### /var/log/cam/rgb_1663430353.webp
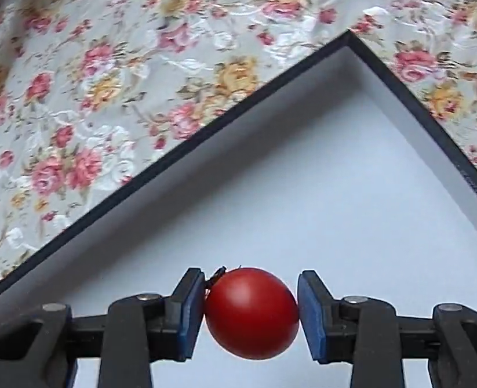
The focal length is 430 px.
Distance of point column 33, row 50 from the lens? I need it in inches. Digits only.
12.7
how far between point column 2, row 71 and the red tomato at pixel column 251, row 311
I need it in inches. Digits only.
12.3
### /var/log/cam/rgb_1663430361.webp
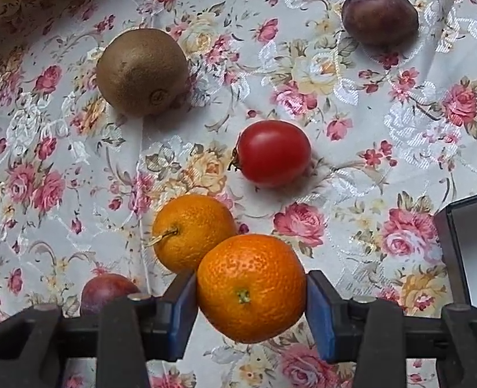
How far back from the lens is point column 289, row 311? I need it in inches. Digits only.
4.9
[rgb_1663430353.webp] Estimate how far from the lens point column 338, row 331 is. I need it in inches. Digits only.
3.6
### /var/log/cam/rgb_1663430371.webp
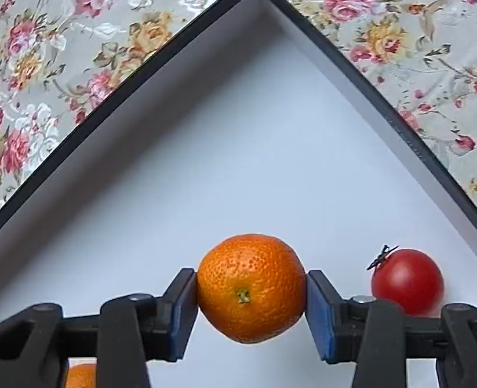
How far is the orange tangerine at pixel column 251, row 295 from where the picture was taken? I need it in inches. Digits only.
4.9
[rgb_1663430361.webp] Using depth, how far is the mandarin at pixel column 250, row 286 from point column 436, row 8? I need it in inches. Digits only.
7.7
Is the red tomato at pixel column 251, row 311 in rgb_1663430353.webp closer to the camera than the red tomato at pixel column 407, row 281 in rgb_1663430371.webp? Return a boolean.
true
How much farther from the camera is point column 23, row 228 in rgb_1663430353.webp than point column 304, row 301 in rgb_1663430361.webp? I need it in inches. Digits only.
6.0
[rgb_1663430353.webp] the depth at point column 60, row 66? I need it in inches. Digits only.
12.2
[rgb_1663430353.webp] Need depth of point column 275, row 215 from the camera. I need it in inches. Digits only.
9.7
